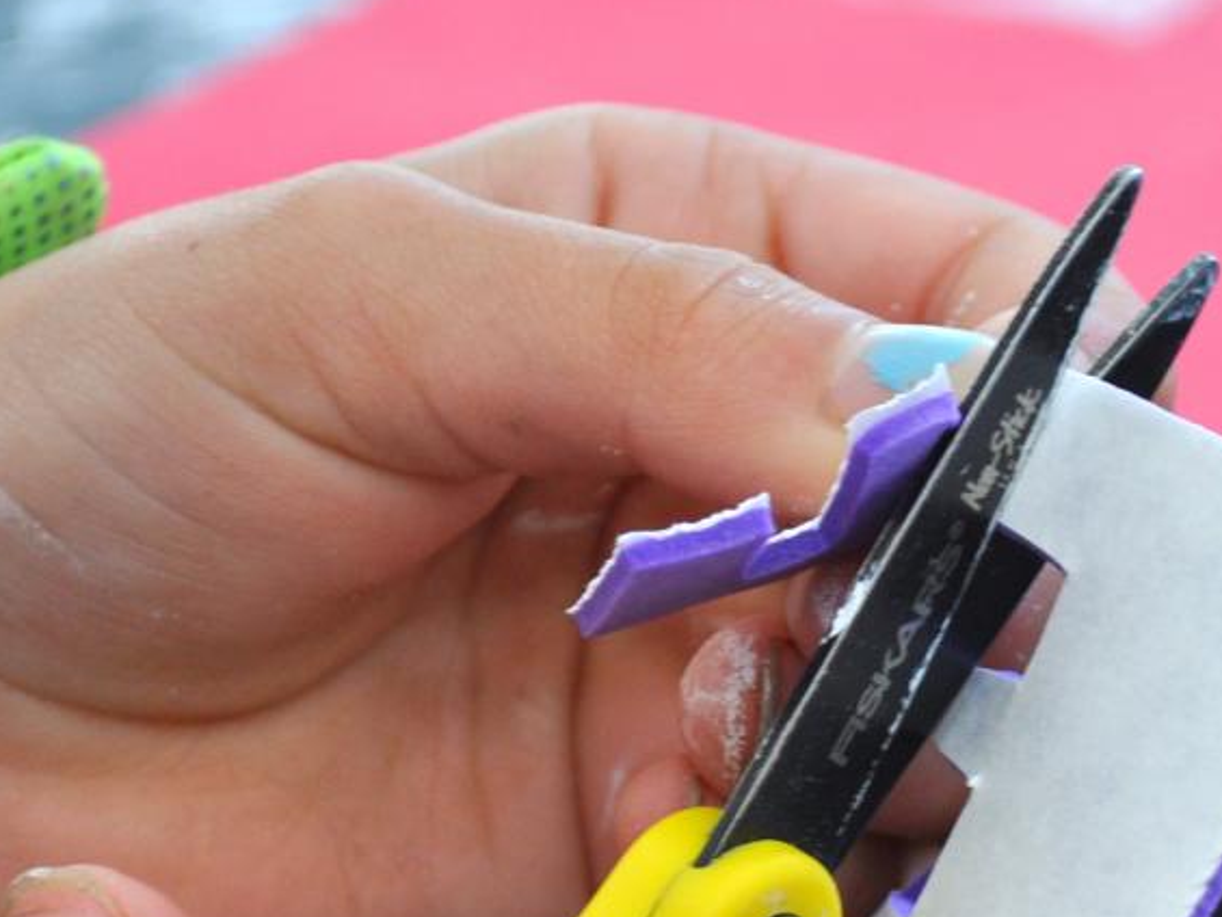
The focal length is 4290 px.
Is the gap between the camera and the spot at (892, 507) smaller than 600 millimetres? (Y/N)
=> Y.
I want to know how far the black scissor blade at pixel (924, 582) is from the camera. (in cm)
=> 30.3 centimetres from the camera.
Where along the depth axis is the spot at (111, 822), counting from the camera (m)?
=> About 0.349 metres.
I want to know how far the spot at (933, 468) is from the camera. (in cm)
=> Roughly 29.9 centimetres.
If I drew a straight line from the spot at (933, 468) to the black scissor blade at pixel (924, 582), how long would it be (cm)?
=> 0.9 centimetres
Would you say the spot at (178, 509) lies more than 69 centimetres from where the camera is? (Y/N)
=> N.
